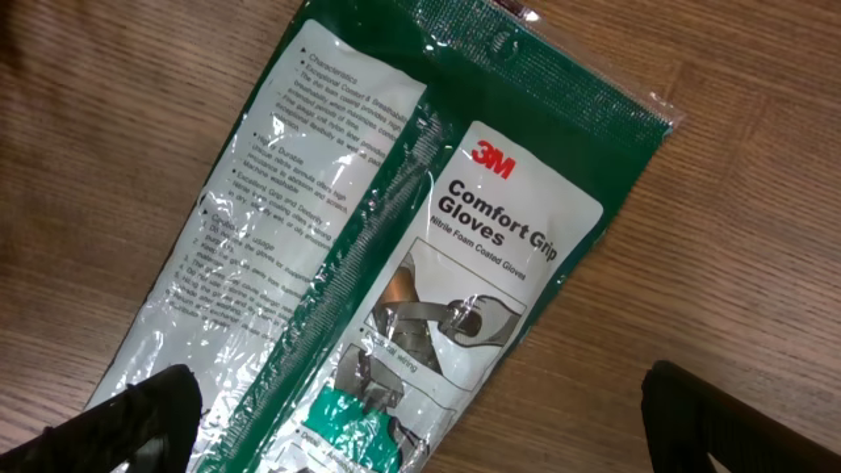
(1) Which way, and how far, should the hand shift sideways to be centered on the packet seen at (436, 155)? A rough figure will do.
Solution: The left/right displacement of the packet relative to the tool tip is 6 mm right.
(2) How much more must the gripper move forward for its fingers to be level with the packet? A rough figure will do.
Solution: To be level with the packet, the gripper must still advance 80 mm.
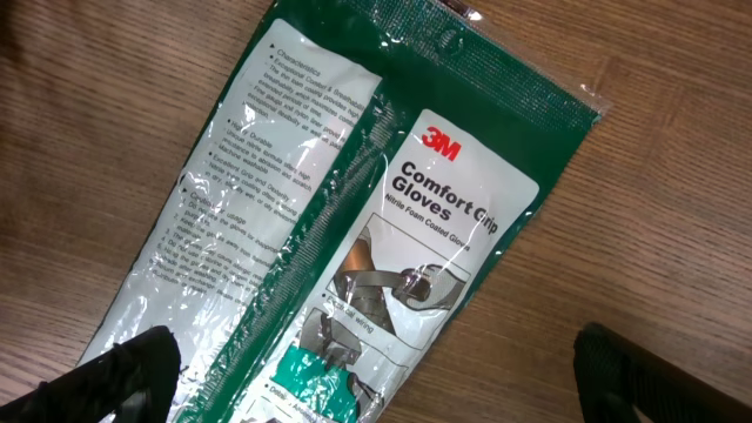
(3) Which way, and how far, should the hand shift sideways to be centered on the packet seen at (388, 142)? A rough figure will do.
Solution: The left/right displacement of the packet relative to the tool tip is 5 mm right.
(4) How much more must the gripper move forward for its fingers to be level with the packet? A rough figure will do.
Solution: To be level with the packet, the gripper must still advance 80 mm.
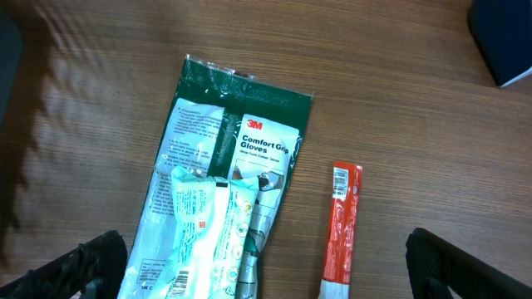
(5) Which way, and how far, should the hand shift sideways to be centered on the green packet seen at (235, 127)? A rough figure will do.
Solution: The left/right displacement of the green packet seen at (235, 127) relative to the tool tip is 31 mm left.
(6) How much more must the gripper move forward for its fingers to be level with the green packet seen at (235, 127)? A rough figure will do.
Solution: To be level with the green packet seen at (235, 127), the gripper must still advance 183 mm.
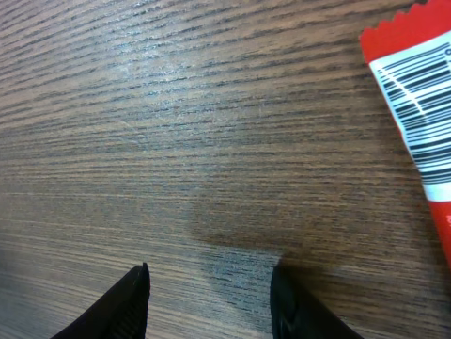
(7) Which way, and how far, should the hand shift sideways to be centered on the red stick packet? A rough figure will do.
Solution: The left/right displacement of the red stick packet relative to the tool tip is 45 mm right.
